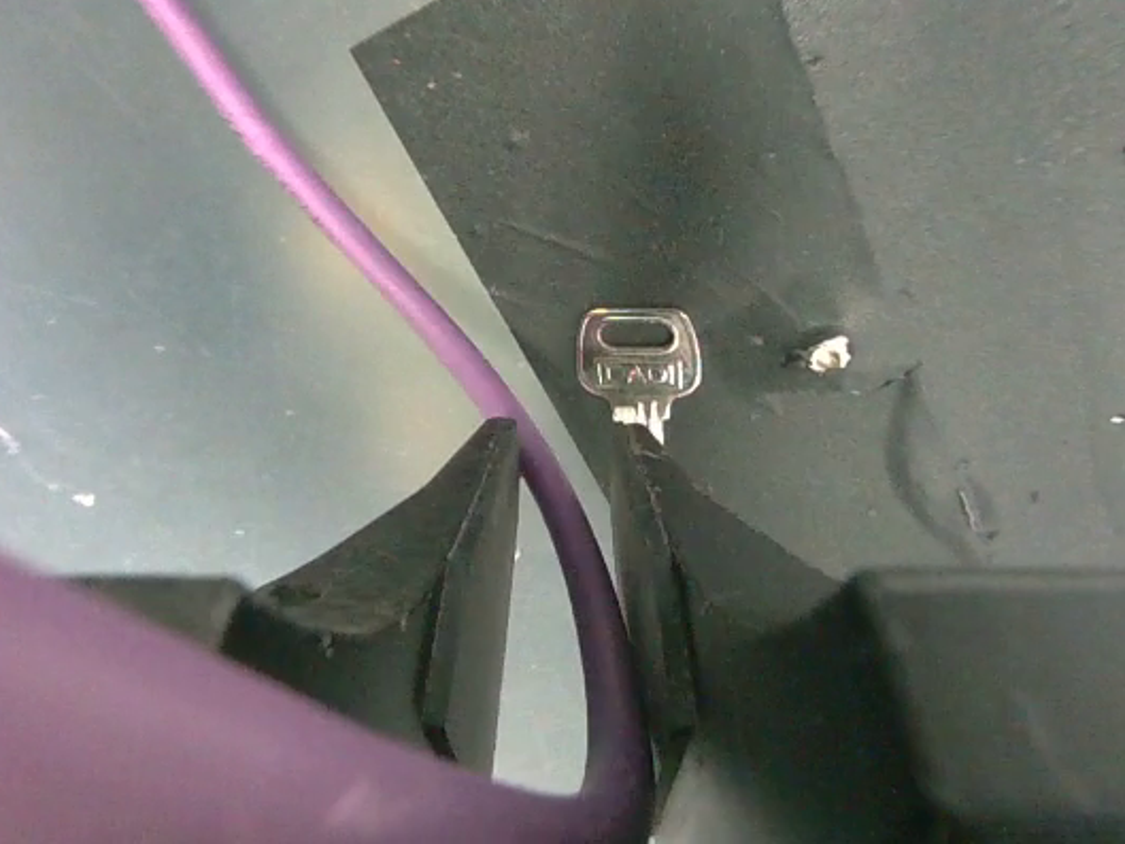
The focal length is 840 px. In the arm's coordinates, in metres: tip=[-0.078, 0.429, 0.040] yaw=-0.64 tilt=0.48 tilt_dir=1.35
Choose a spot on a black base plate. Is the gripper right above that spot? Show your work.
Black base plate: pixel (968, 79)
Where the gripper would land: (598, 354)
Error right in the image ≈ 0.064 m
Error up in the image ≈ 0.059 m
Image right, in the arm's axes = (cos(yaw), sin(yaw)) = (cos(-0.64), sin(-0.64)) = (0.802, -0.597)
Image up, in the arm's axes = (-sin(yaw), cos(yaw)) = (0.597, 0.802)
Move = error right · image right + error up · image up = 0.064 · (0.802, -0.597) + 0.059 · (0.597, 0.802) = (0.087, 0.009) m
New position = tip + move = (-0.078, 0.429) + (0.087, 0.009) = (0.009, 0.438) m
Length of the move = √(0.087² + 0.009²) = 0.087 m
Lined up (within 0.02 m)? 0.087 ≥ 0.02, so no
